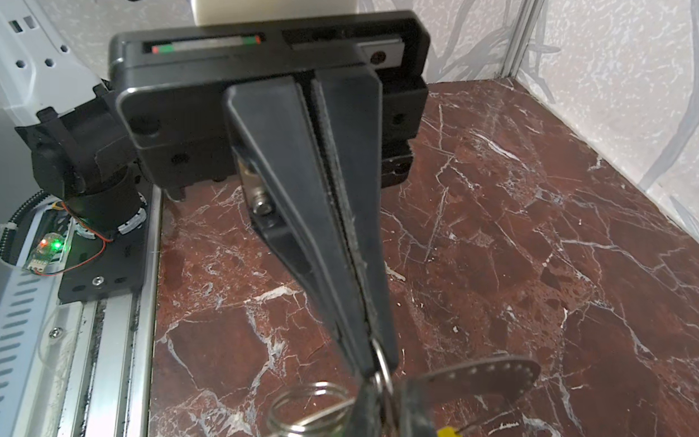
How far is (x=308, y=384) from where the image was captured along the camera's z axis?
0.365 meters

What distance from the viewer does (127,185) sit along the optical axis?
43.7cm

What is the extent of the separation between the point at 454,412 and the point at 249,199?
0.306 m

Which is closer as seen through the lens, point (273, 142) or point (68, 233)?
point (273, 142)

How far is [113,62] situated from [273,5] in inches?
1.86

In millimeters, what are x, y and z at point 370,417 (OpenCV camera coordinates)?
(5, 39, 83)

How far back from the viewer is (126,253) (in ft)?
1.431

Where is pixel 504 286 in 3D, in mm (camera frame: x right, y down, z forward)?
(188, 76, 445)

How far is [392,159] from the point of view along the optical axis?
0.523ft

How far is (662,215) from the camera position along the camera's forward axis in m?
0.543

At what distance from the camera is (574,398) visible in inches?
14.42

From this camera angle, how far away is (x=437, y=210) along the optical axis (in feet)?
1.706

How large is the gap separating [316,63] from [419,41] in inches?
1.77

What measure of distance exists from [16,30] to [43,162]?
0.334ft

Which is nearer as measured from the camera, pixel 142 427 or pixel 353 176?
pixel 353 176

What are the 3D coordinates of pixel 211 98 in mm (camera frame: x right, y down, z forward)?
(-39, -32, 108)

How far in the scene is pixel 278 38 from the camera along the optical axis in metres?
0.116

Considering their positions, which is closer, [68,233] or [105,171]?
[105,171]

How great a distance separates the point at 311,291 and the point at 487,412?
0.307 metres

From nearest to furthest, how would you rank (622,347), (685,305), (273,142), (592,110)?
(273,142) → (622,347) → (685,305) → (592,110)

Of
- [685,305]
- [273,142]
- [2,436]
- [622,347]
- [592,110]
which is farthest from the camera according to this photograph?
[592,110]

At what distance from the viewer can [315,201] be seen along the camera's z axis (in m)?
0.101

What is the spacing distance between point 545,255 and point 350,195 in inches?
18.04
